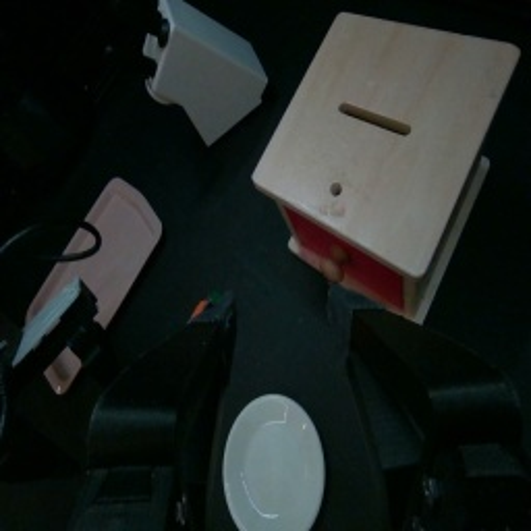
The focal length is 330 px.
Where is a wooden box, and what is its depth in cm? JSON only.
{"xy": [374, 169], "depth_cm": 23.2}
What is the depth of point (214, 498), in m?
0.323
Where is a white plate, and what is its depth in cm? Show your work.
Position in the image: (274, 463)
Edges: (225, 462), (322, 462)
Span in the image = 322 - 225 = 97 px
Real span ~ 9.5 cm
Depth = focal length * real span / span in the image = 330 * 9.5 / 97 = 32.3 cm
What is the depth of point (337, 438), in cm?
29.8
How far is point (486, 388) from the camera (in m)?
0.074
